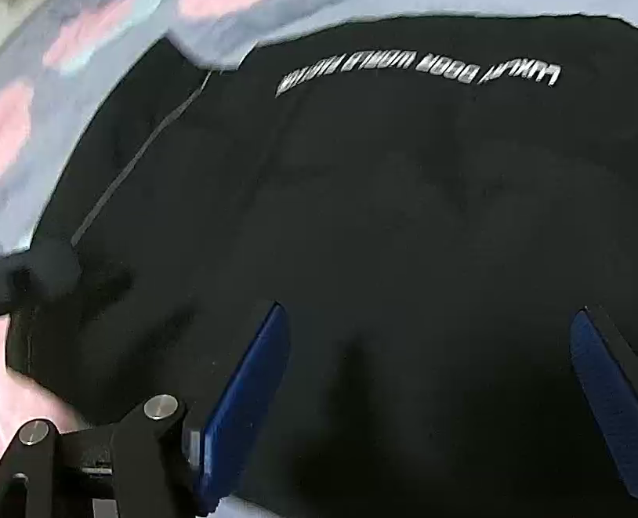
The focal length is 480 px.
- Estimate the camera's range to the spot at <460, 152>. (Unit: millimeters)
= 192
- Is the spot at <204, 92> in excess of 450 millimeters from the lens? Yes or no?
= No.
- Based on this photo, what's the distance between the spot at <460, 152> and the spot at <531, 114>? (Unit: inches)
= 1.5
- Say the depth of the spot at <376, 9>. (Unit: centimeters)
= 41.8
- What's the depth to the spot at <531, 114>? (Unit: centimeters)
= 19.0
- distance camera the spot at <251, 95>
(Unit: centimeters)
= 28.1
